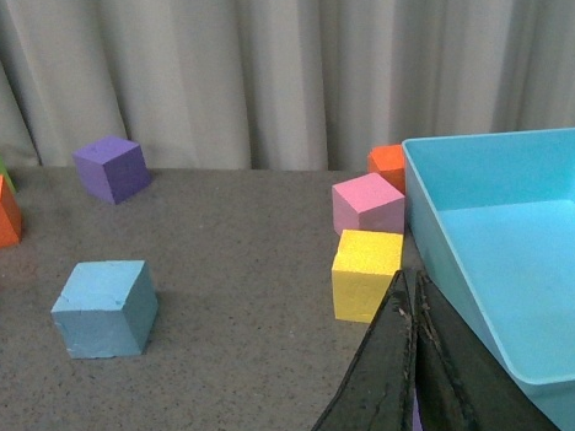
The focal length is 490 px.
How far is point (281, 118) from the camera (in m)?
0.677
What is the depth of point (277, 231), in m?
0.577
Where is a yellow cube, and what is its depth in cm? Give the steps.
Position in the image: (369, 257)
Edges: (361, 320), (369, 231)
Size in pixels = √((369 - 361)² + (320 - 231)²) = 89 px
Real size ≈ 8.2 cm
Depth = focal length · real size / size in pixels = 490 · 8.2 / 89 = 45.1 cm
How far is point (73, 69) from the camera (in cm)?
62.3
